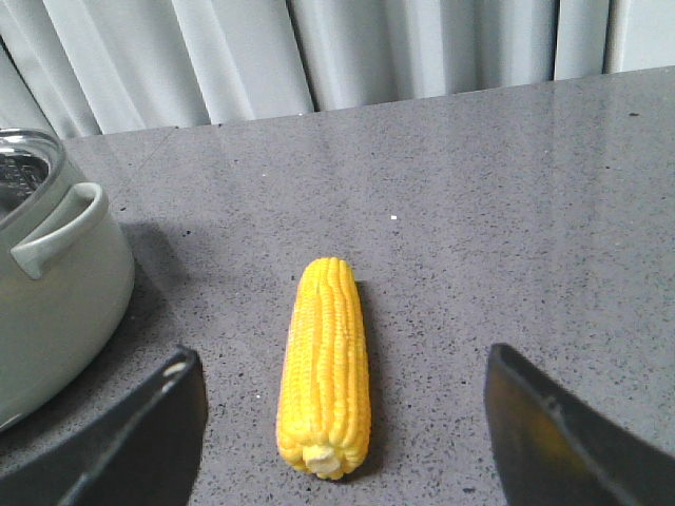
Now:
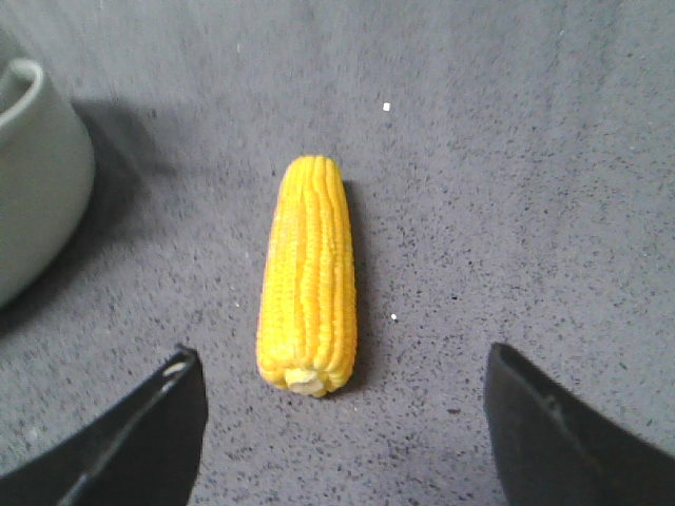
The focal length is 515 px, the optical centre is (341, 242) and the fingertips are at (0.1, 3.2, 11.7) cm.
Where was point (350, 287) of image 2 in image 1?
[363, 370]
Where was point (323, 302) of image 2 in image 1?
[337, 380]
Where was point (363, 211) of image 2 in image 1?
[374, 307]
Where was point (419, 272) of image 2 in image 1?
[428, 360]
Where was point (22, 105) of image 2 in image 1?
[82, 217]
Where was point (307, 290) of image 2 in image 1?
[323, 369]
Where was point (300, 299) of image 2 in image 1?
[316, 378]
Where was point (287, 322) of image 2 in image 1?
[304, 399]
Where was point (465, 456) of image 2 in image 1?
out of view
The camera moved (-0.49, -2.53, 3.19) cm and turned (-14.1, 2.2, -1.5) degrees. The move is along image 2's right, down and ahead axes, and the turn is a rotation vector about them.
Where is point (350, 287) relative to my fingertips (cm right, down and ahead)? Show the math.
In image 1: (363, 370)
Lens distortion: small
Without the rotation = (363, 370) rotated by (14.1, -2.2, 1.5) degrees = (341, 241)
Disparity in y = 241 - 287 = -46 px
Pixels from centre = 241 - 242 = -1 px
Depth = (focal length * move down - pixels from centre * move ahead) / disparity = (515 * (-2.53) - (-1) * 3.19) / (-46) = (-1302.95 - (-3.19)) / (-46) = -1299.76 / (-46) = 28.3 cm
Right of the camera = (x - centre x) * depth / focal length = (350 - 341) * 28.3 / 515 = 0.5 cm
Down from the camera = (y - centre y) * depth / focal length = (287 - 242) * 28.3 / 515 = 2.5 cm
Offset = (right, down, depth) - fingertips = (0.5, 2.5, 28.3) - (0.1, 3.2, 11.7) = (0.4, -0.7, 16.6) cm
Between the fingers? no
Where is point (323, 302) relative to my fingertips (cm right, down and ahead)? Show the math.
In image 1: (337, 380)
Lens distortion: small
Without the rotation = (337, 380) rotated by (14.1, -2.2, 1.5) degrees = (316, 250)
Disparity in y = 250 - 302 = -52 px
Pixels from centre = 250 - 242 = 8 px
Depth = (focal length * move down - pixels from centre * move ahead) / disparity = (515 * (-2.53) - 8 * 3.19) / (-52) = (-1302.95 - 25.52) / (-52) = -1328.47 / (-52) = 25.5 cm
Right of the camera = (x - centre x) * depth / focal length = (323 - 341) * 25.5 / 515 = -0.9 cm
Down from the camera = (y - centre y) * depth / focal length = (302 - 242) * 25.5 / 515 = 3.0 cm
Offset = (right, down, depth) - fingertips = (-0.9, 3.0, 25.5) - (0.1, 3.2, 11.7) = (-1.0, -0.2, 13.8) cm
Between the fingers? no
